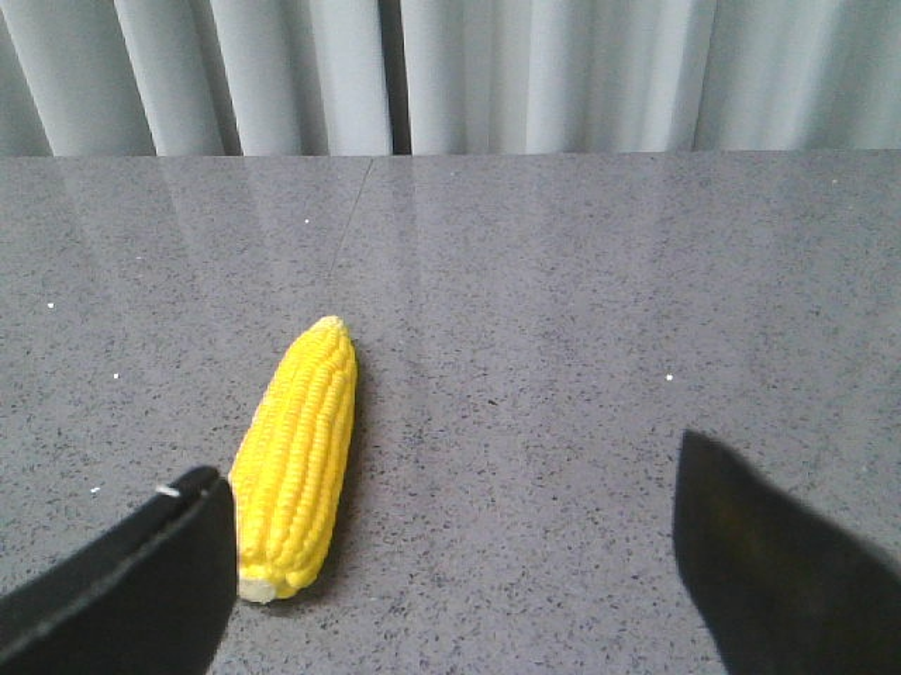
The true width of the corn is 48 millimetres.
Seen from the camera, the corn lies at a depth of 299 millimetres.
